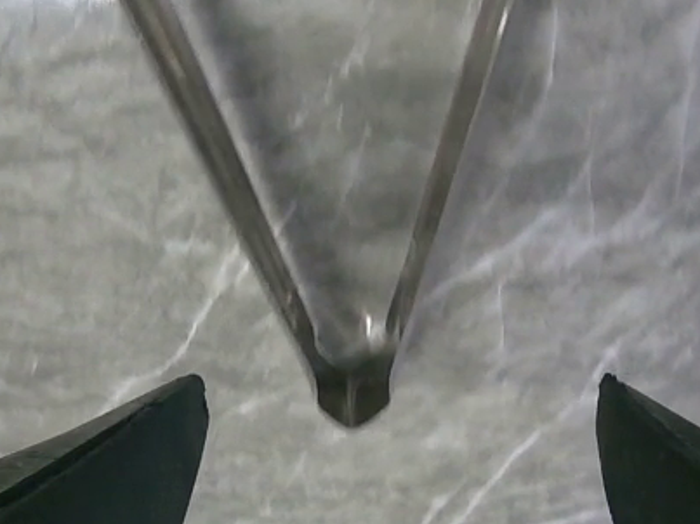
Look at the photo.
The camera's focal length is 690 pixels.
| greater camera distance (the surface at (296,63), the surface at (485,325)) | surface at (485,325) |
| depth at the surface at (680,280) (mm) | 193 |
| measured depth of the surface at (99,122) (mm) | 172 |
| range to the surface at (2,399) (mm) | 235 |
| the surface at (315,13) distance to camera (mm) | 154 |
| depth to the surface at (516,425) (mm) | 235 |
